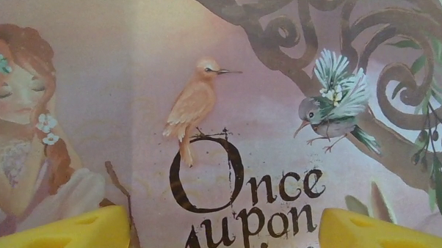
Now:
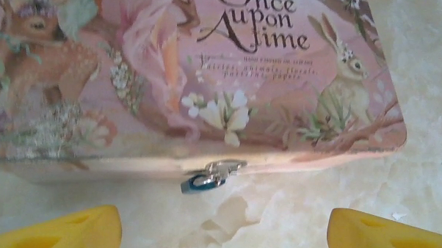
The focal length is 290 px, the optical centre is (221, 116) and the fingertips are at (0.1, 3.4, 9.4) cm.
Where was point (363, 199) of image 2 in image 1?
out of view
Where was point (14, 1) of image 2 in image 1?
out of view
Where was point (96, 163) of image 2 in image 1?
out of view
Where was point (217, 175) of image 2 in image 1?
out of view
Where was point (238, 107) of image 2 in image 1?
out of view
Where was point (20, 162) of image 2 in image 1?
out of view
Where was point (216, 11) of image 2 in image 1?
[176, 233]
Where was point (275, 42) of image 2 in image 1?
out of view
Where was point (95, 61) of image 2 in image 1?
out of view
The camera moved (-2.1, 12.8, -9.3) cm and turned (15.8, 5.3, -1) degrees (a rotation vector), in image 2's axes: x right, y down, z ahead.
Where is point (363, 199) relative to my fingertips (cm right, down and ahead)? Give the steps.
In image 1: out of view, so can't triangulate
Estimated depth ≈ 25.7 cm
Right of the camera = (x − centre x) × depth / focal length = (363 − 221) × 25.7 / 290 = 12.6 cm
Down from the camera = (y − centre y) × depth / focal length = (199 − 116) × 25.7 / 290 = 7.4 cm
Offset = (right, down, depth) − fingertips = (12.6, 7.4, 25.7) − (0.1, 3.4, 9.4) = (12.5, 4.0, 16.3) cm
If I closed now, would that point be between the fingertips? no
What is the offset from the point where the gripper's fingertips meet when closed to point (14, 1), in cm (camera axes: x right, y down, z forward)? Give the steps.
In image 1: out of view, so can't triangulate
Estimated depth ≈ 14.1 cm
Right of the camera ≈ -10.3 cm
Down from the camera ≈ -5.7 cm
Offset = (right, down, depth) − fingertips = (-10.3, -5.7, 14.1) − (0.1, 3.4, 9.4) = (-10.4, -9.1, 4.7) cm
If I closed now, would that point be between the fingertips? no
